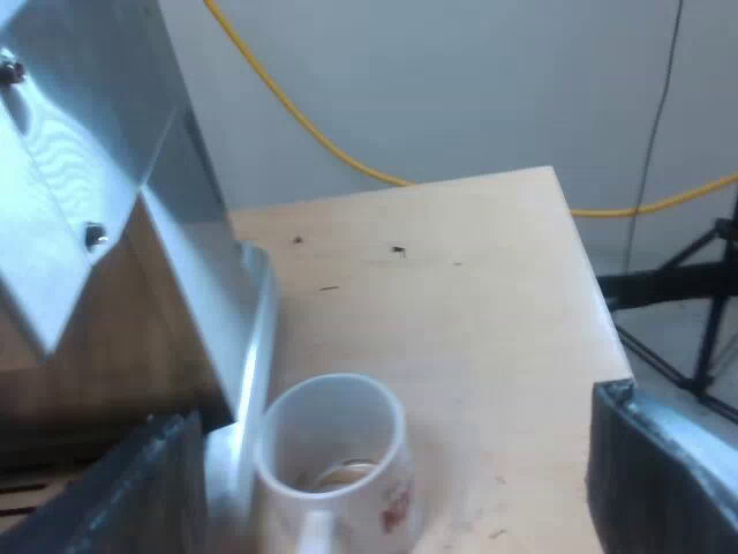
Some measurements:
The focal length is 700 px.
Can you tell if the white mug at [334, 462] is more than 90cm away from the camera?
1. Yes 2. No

2. No

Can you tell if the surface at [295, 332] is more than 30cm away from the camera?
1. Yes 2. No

1. Yes

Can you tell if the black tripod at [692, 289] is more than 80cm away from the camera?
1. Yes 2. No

1. Yes

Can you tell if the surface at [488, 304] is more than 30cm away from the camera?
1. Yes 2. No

1. Yes

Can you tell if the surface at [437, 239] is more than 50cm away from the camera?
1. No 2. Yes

2. Yes

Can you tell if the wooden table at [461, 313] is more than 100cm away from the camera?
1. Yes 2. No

2. No

